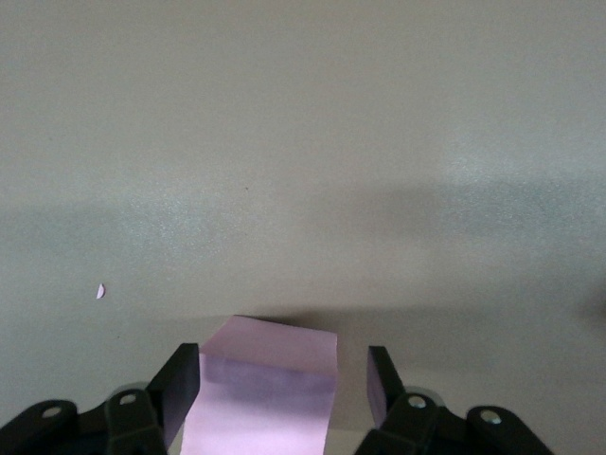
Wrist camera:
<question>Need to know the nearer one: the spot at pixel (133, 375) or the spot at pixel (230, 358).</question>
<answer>The spot at pixel (230, 358)</answer>
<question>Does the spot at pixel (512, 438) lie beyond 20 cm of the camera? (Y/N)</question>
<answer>N</answer>
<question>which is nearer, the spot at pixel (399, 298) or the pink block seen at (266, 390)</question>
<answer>The pink block seen at (266, 390)</answer>
